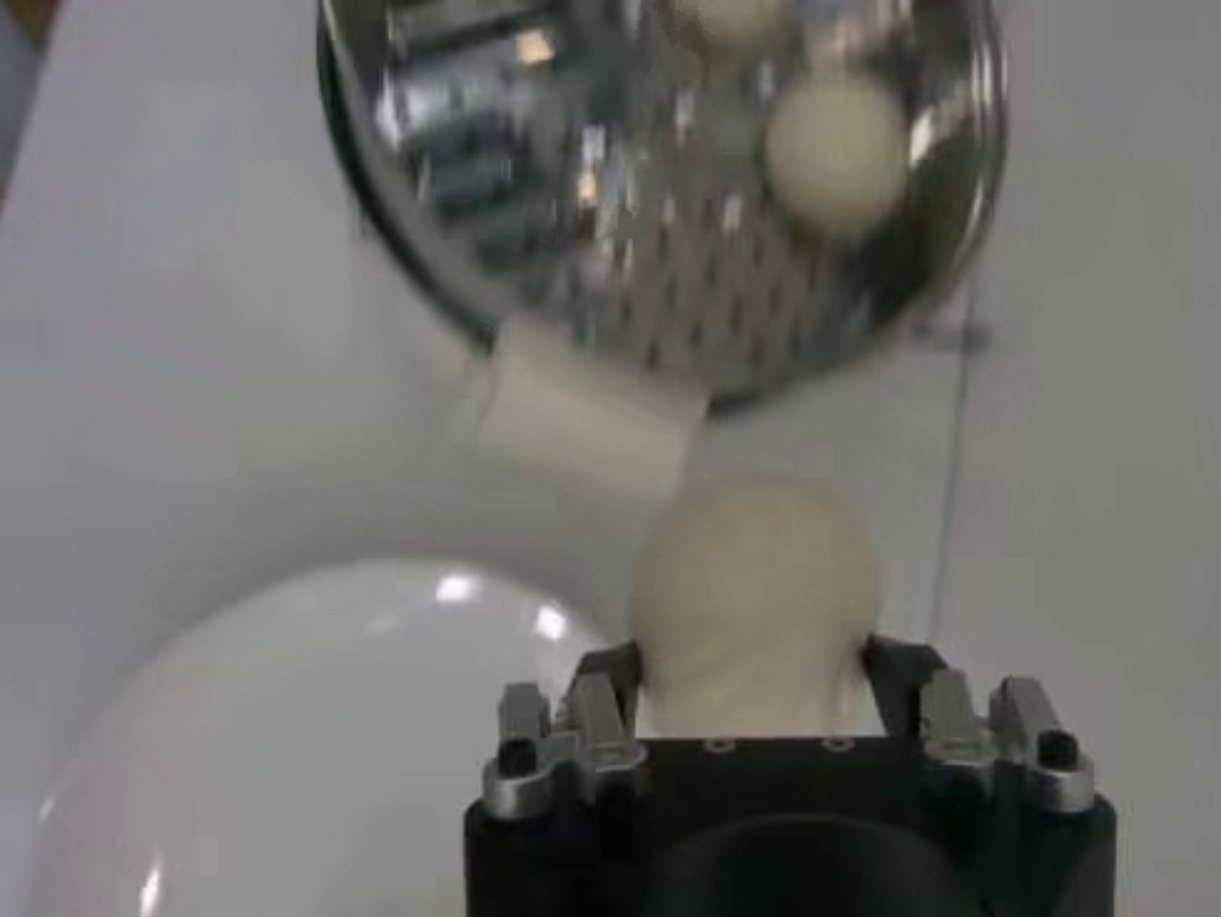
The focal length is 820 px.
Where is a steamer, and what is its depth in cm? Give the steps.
Pixel: (564, 225)
Endpoints: (362, 208), (995, 208)
Size in the image = 995 - 362 = 633 px
Physical size ≈ 28.0 cm
Distance from the camera = focal length · physical size / size in the image = 820 · 28.0 / 633 = 36.3 cm
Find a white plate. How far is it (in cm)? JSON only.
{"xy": [292, 701], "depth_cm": 43.1}
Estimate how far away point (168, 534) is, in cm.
42.1
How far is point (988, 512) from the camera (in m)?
0.607
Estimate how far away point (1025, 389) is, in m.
0.630
